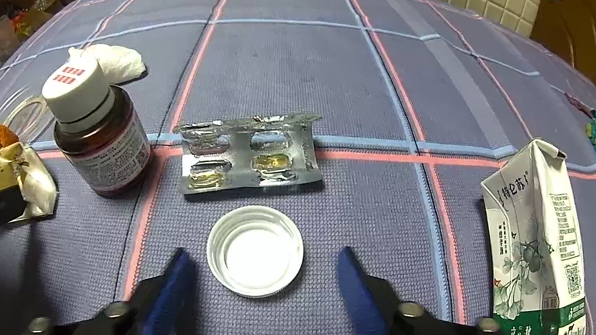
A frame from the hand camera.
Question: Can you estimate how wide the white bottle cap actually is? Use cm.
Answer: Probably around 4.2 cm.

Question: Who's farther from the camera here, the round table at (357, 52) or the brown medicine bottle?
Answer: The more distant is the round table.

Question: Compare the depth of the used blister pack and the white bottle cap. Which is farther?
Answer: Probably the used blister pack.

